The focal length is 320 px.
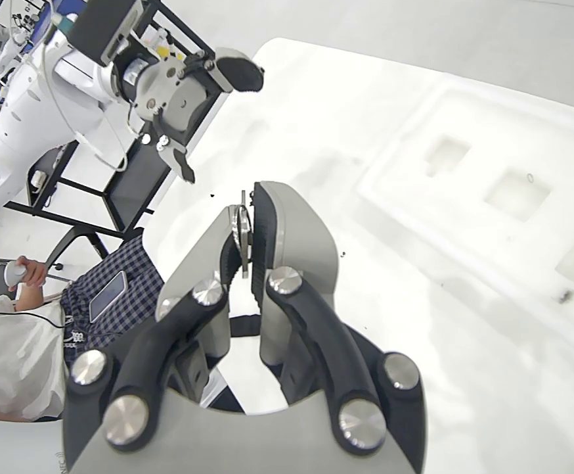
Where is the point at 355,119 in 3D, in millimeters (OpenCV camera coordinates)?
(116, -199, 532)

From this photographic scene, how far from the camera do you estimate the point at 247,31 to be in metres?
1.908

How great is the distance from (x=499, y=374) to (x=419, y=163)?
0.264 metres

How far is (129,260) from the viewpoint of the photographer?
873 mm

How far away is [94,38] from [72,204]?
9.662 feet

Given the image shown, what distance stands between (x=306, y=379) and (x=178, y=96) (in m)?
0.311

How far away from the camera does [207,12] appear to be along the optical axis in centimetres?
229.3

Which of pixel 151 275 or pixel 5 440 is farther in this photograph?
pixel 151 275

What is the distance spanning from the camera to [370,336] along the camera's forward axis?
0.449 m

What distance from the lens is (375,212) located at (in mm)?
482

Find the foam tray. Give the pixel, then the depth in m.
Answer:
(510, 239), 0.361 m

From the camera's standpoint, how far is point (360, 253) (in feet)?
1.575

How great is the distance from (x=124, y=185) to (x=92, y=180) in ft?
4.626

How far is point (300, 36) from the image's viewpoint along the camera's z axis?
163.1 centimetres

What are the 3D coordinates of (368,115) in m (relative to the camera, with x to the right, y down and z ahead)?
(0.135, -0.202, 0.519)

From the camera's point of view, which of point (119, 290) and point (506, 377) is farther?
point (119, 290)

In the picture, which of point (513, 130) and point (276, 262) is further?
point (513, 130)

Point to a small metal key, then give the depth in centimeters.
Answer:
(240, 225), 11.1 centimeters

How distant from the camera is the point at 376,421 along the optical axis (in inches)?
2.57
